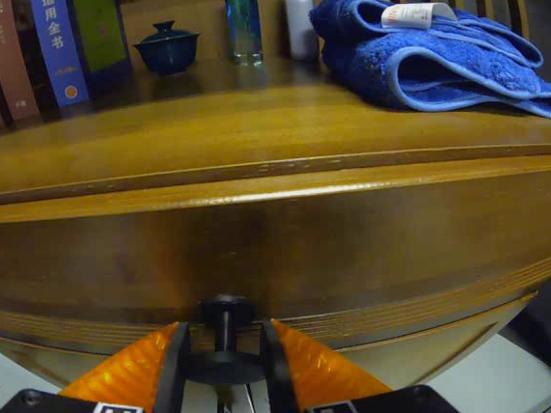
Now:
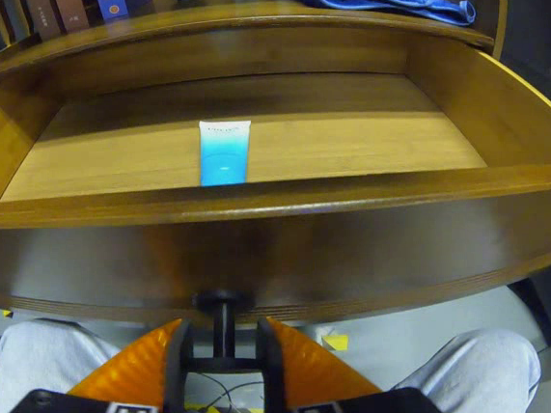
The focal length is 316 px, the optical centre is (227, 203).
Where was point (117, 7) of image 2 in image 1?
[74, 88]
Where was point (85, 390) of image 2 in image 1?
on the gripper
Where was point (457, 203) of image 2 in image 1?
moved
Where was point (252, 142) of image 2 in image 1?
hidden
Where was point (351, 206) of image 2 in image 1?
moved
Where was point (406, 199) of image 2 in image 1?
moved
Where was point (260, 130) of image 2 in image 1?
hidden
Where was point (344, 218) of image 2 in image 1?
on the gripper
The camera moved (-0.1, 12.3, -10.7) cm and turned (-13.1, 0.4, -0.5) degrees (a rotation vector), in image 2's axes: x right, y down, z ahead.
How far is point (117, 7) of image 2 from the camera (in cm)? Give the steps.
Same point in image 1: (74, 88)
Lens distortion: too large to triangulate
Depth ≈ 34.1 cm
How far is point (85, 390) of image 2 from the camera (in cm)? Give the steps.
Same point in image 1: it moves with the camera, so can't triangulate
Depth ≈ 7.5 cm
